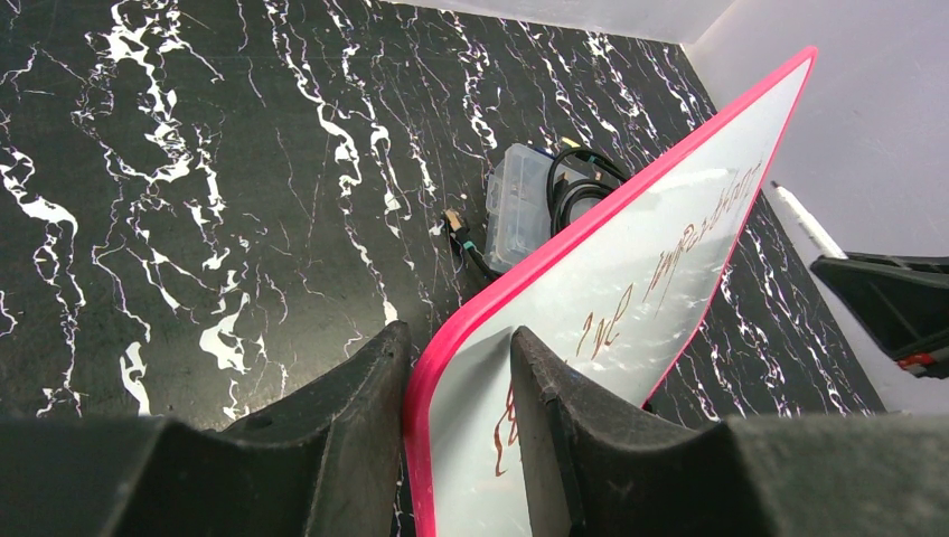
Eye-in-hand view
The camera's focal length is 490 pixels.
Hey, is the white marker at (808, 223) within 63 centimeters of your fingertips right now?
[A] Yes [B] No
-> A
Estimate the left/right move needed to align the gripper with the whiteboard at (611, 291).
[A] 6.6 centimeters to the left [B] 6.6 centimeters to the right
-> B
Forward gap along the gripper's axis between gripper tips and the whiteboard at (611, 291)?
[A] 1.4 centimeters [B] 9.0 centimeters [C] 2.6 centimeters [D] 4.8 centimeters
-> D
